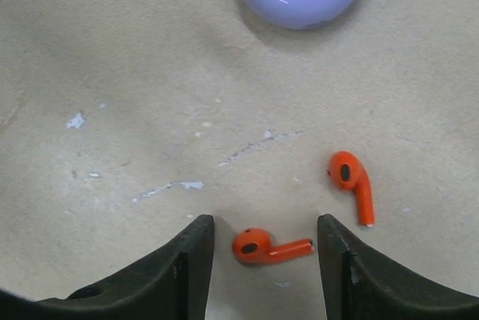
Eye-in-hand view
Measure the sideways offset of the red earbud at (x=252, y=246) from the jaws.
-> left by 0.5 centimeters
